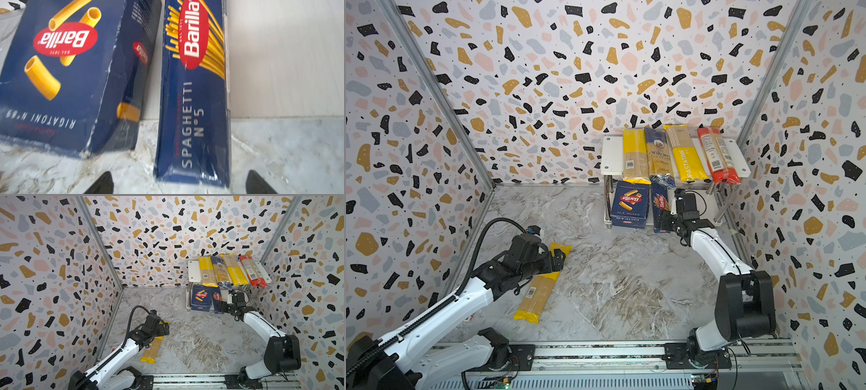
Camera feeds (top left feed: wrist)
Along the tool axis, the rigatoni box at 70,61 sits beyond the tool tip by 0.091 metres.
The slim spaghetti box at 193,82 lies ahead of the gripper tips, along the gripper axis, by 0.078 metres.
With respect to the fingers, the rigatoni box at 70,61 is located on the left.
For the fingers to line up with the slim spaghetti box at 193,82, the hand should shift 0.012 metres right.
